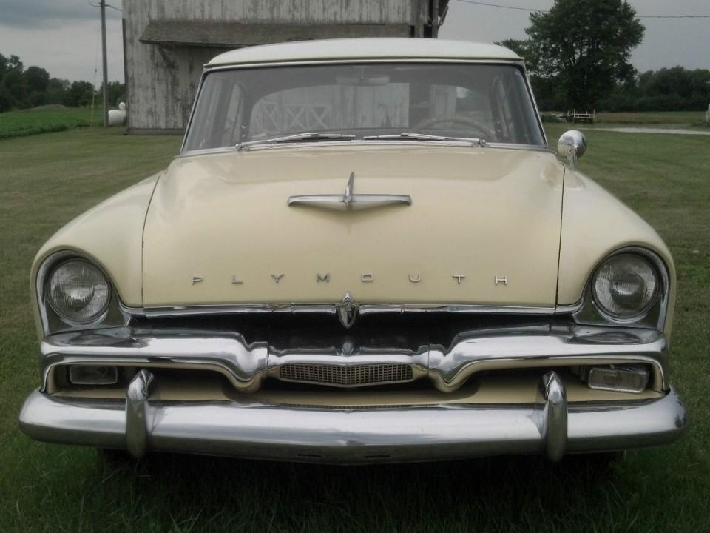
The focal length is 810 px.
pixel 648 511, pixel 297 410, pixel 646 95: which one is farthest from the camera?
pixel 646 95

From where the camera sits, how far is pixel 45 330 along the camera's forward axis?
2.34m

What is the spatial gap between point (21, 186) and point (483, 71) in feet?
32.2

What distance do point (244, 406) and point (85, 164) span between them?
44.5 ft

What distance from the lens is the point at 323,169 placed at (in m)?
2.66

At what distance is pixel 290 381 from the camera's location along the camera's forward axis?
2207mm

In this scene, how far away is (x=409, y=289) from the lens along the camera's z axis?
86.3 inches

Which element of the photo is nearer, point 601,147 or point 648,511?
point 648,511

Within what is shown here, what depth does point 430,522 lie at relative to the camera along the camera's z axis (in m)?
2.44

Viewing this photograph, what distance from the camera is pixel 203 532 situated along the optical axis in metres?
2.41

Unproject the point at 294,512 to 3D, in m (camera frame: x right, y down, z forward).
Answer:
(-0.19, 0.78, 2.54)

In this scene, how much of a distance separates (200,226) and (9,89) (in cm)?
8032

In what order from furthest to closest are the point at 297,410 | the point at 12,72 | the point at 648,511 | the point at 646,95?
1. the point at 12,72
2. the point at 646,95
3. the point at 648,511
4. the point at 297,410

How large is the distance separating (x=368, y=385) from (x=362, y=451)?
0.20 meters

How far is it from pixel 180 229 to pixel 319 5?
774 inches

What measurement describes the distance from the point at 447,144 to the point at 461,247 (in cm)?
101

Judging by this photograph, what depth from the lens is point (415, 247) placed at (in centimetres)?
223

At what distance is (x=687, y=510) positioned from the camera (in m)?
2.52

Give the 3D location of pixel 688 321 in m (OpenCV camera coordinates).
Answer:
(1.96, 0.32, 4.75)

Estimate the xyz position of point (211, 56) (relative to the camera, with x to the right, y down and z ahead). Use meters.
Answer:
(-3.84, -5.62, 21.58)

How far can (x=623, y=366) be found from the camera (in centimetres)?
224

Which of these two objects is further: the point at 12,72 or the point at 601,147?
the point at 12,72

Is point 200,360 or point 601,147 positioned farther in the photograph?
point 601,147
